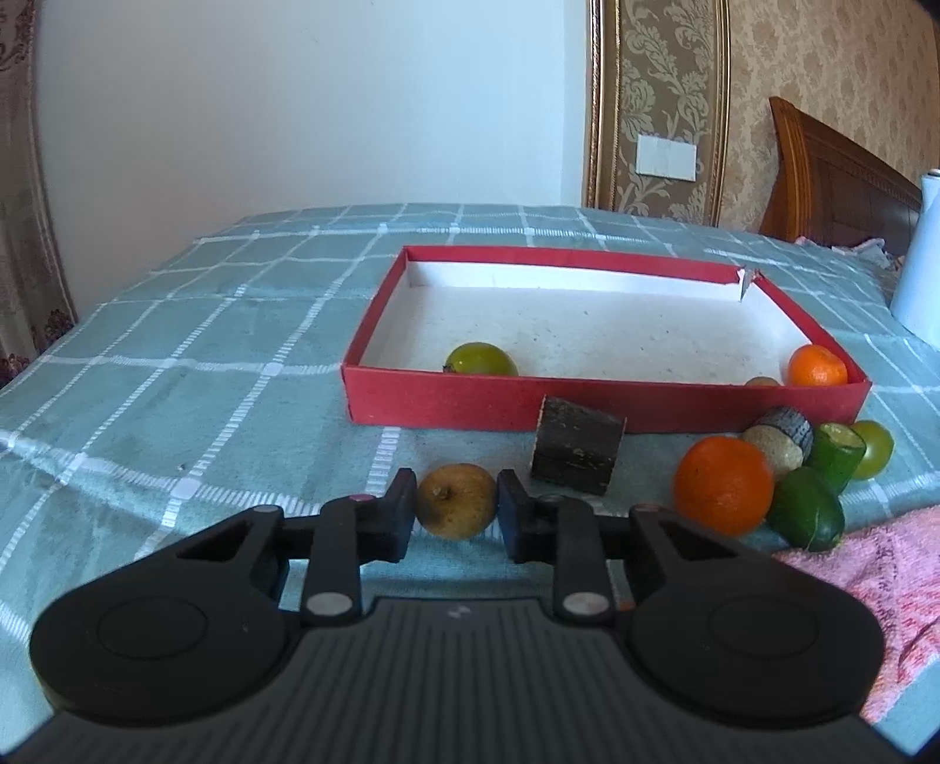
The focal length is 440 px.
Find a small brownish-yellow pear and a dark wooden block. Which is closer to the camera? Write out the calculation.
Small brownish-yellow pear: pixel (457, 499), depth ~ 13.3 cm
Dark wooden block: pixel (577, 445), depth ~ 16.1 cm
Comparison: 13.3 < 16.1
Closer: small brownish-yellow pear
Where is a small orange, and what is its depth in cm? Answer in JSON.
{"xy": [819, 365], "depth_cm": 20.4}
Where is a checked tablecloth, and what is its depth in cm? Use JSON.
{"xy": [175, 382], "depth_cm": 24.3}
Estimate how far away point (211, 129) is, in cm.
67.6
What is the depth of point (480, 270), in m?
0.352
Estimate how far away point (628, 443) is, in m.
0.199
